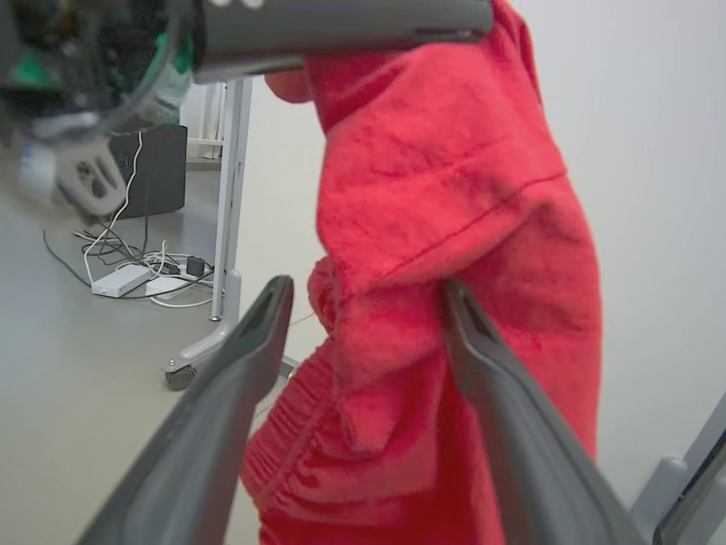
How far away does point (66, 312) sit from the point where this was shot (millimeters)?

1036

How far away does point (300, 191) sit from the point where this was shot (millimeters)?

785

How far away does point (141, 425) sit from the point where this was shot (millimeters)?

741

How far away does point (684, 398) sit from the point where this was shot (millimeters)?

550

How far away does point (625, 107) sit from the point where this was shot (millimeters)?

502

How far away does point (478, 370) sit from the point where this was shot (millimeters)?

77

